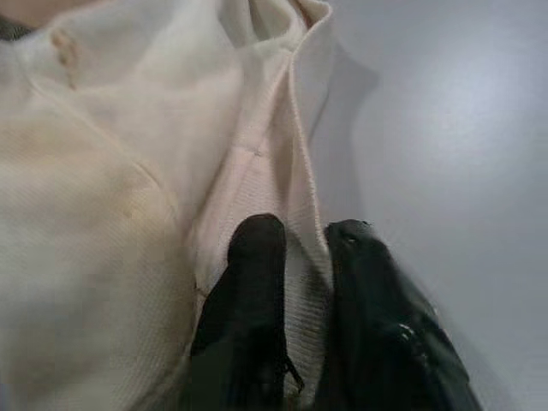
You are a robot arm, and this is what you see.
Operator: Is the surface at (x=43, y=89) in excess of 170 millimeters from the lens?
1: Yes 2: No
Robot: 2
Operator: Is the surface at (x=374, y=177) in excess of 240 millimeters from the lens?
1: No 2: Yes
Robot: 1
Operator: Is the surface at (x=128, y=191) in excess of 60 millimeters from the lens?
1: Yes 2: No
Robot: 1
